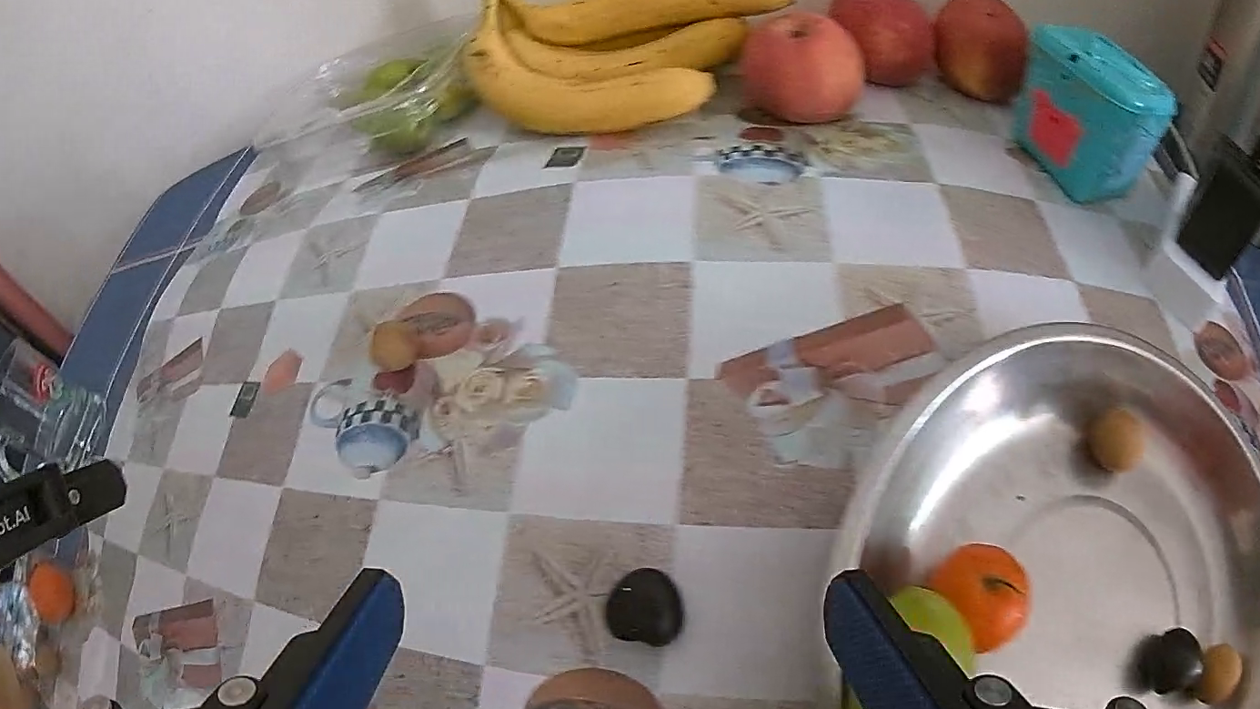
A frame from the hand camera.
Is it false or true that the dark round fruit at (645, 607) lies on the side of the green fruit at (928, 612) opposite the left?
False
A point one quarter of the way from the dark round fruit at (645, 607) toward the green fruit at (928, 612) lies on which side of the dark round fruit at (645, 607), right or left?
Right
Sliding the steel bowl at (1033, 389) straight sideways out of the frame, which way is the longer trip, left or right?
Left
